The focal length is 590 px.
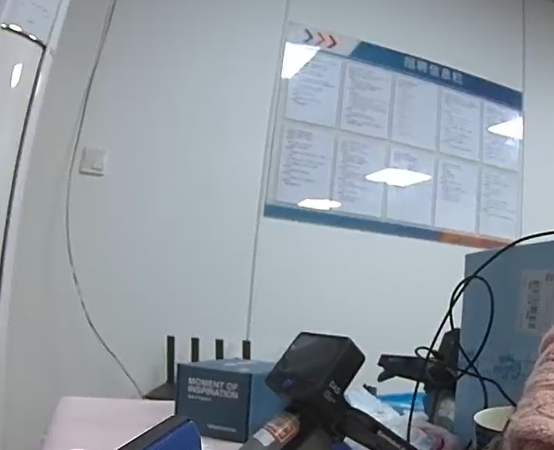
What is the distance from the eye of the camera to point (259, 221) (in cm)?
212.2

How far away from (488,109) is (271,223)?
1.14 meters

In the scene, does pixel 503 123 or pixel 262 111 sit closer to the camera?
pixel 262 111

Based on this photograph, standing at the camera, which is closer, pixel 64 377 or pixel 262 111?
pixel 64 377

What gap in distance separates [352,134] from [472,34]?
822 millimetres

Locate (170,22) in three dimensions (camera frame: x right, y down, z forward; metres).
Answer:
(-0.419, -0.752, 2.101)

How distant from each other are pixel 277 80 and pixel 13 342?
1330mm

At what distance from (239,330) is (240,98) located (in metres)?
0.84

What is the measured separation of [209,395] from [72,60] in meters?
1.61

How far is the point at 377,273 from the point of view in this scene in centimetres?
223.5

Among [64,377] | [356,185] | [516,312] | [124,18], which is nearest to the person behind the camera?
[516,312]

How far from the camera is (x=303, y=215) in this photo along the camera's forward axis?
2.17m

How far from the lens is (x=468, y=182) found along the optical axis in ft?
7.91

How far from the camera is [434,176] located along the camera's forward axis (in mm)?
2364

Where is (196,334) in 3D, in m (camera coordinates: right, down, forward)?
(-0.284, 0.369, 2.002)

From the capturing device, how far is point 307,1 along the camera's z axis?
2.28 metres

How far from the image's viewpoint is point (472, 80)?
8.124ft

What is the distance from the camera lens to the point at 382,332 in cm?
221.1

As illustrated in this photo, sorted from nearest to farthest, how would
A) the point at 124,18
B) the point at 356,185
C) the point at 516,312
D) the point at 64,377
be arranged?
the point at 516,312, the point at 64,377, the point at 124,18, the point at 356,185

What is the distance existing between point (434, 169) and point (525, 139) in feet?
1.78

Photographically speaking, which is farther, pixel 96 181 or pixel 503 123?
pixel 503 123

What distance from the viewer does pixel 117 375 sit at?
6.229 ft

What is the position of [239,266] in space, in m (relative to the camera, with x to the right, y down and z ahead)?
(-0.135, 0.144, 2.081)
